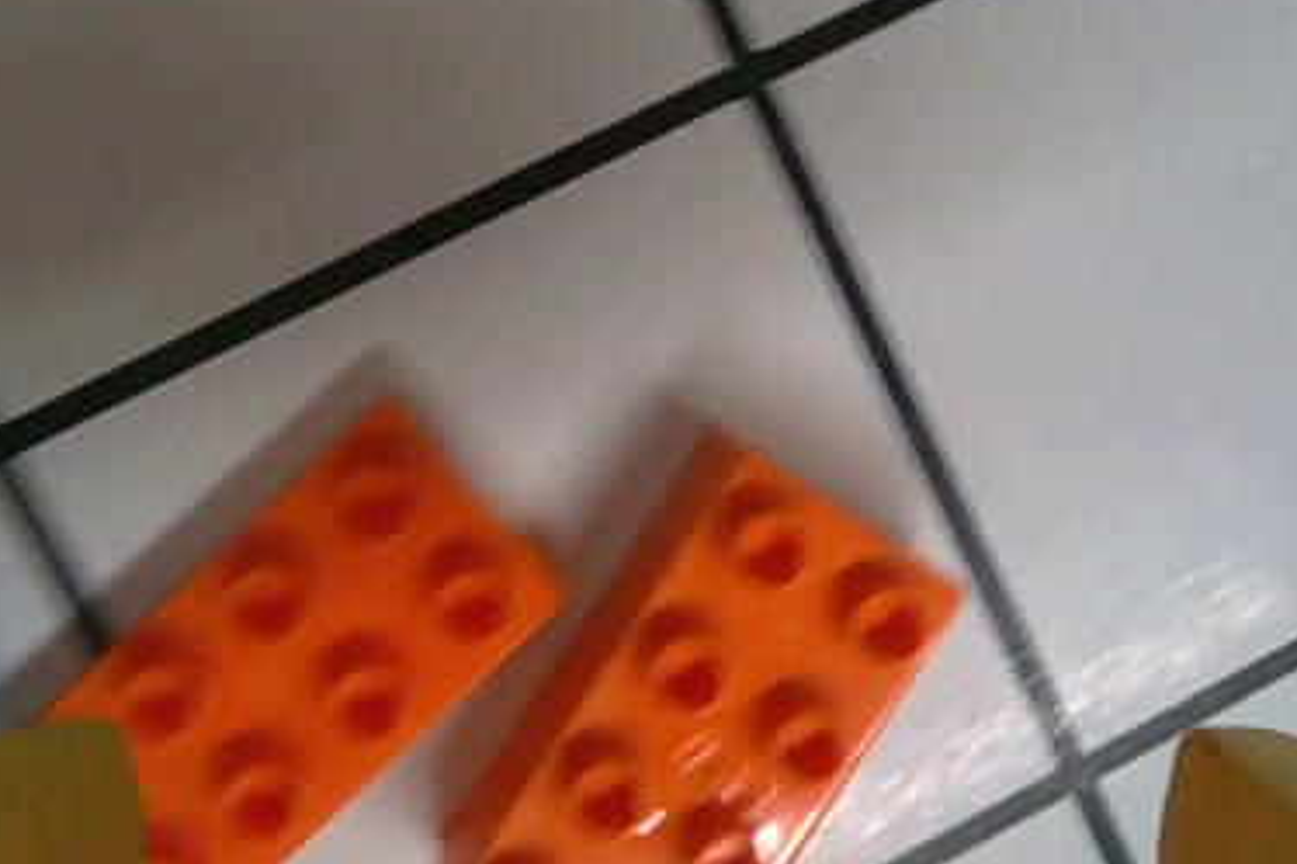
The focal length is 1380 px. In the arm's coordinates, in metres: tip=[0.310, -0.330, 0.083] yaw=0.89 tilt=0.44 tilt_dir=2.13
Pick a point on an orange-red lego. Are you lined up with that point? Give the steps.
Orange-red lego: at (372, 595)
Spot straight below the gripper: (556, 546)
Offset right in the picture ≈ -0.022 m
Offset up in the picture ≈ -0.002 m
Picture right, in the arm's axes = (cos(yaw), sin(yaw)) = (cos(0.89), sin(0.89)) = (0.629, 0.777)
Picture up, in the arm's axes = (-sin(yaw), cos(yaw)) = (-0.777, 0.629)
Move = offset right × picture right + offset up × picture up = -0.022 × (0.629, 0.777) + (-0.002) × (-0.777, 0.629) = (-0.012, -0.018) m
Goal = tip + move = (0.310, -0.330) + (-0.012, -0.018) = (0.298, -0.348) m
Length of the move = √((-0.012)² + (-0.018)²) = 0.022 m
Lined up (within 0.02 m)? 0.022 ≥ 0.02, so no
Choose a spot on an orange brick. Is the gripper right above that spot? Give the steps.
Orange brick: at (757, 633)
Spot straight below the gripper: (556, 546)
Offset right in the picture ≈ 0.021 m
Offset up in the picture ≈ -0.006 m
Picture right, in the arm's axes = (cos(yaw), sin(yaw)) = (cos(0.89), sin(0.89)) = (0.629, 0.777)
Picture up, in the arm's axes = (-sin(yaw), cos(yaw)) = (-0.777, 0.629)
Move = offset right × picture right + offset up × picture up = 0.021 × (0.629, 0.777) + (-0.006) × (-0.777, 0.629) = (0.018, 0.013) m
Goal = tip + move = (0.310, -0.330) + (0.018, 0.013) = (0.328, -0.317) m
Length of the move = √(0.018² + 0.013²) = 0.022 m
Lined up (within 0.02 m)? 0.022 ≥ 0.02, so no
